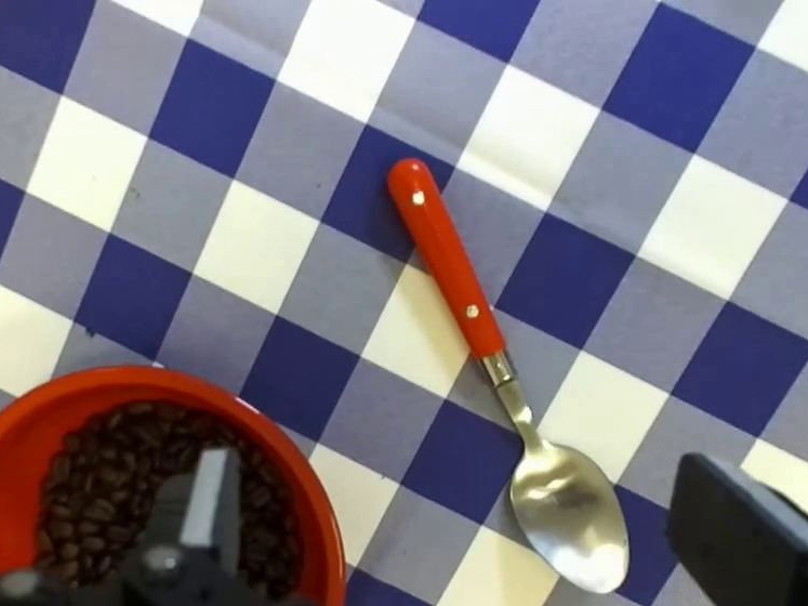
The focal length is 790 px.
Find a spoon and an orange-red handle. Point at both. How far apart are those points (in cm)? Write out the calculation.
Spoon: pixel (568, 512), depth ≈ 33.7 cm
Orange-red handle: pixel (414, 190), depth ≈ 31.2 cm
Offset in the image plane ≈ 14.7 cm
Depth offset = 33.7 - 31.2 = 2.5 cm
Straight-line distance = √(offset in the image plane² + depth offset²) = √(14.7² + 2.5²) = 14.9 cm
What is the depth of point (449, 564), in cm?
35.3
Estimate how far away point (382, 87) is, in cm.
32.1
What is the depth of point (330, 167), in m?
0.329
